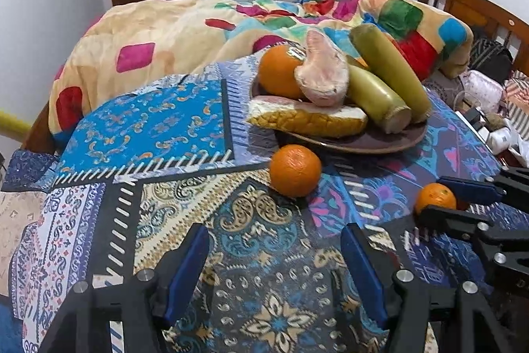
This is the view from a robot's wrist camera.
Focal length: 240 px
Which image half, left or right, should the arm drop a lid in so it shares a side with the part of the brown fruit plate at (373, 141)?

right

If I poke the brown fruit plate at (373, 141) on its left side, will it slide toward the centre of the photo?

no

